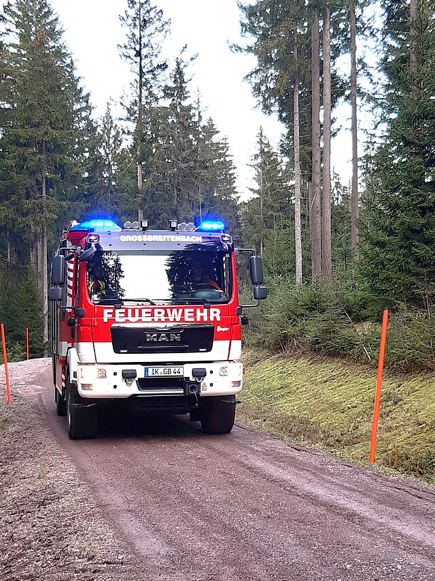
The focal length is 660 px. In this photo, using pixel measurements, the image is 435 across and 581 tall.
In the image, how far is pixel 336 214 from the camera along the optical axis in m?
38.2

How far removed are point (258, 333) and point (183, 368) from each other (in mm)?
12663

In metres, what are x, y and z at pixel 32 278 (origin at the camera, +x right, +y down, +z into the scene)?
(-12.14, -0.78, 43.53)

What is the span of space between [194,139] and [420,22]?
30.0 meters

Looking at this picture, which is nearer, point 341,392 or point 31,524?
point 31,524

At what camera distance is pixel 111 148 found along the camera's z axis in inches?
2562

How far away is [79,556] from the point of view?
16.7 ft

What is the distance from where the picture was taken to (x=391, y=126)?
1338 centimetres

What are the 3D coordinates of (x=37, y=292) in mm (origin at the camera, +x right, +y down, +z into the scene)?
(-11306, 106, 41469)

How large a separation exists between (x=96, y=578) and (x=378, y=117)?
45.4 feet

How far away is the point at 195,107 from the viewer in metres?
43.5

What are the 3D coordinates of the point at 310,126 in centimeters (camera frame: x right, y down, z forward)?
(440, -779, 3142)

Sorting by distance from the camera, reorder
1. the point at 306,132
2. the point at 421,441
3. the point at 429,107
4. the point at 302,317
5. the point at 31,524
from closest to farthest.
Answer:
1. the point at 31,524
2. the point at 421,441
3. the point at 429,107
4. the point at 302,317
5. the point at 306,132

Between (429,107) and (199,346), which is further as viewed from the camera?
(429,107)

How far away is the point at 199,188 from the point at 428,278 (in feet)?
106

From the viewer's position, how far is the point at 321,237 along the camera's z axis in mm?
32062

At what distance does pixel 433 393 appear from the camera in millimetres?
11000

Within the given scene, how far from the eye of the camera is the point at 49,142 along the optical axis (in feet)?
141

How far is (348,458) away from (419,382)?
146 inches

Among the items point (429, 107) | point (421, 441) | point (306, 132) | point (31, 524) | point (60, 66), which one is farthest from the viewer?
point (60, 66)

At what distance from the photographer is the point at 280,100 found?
1163 inches

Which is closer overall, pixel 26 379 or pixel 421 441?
pixel 421 441

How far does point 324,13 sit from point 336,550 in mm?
23095
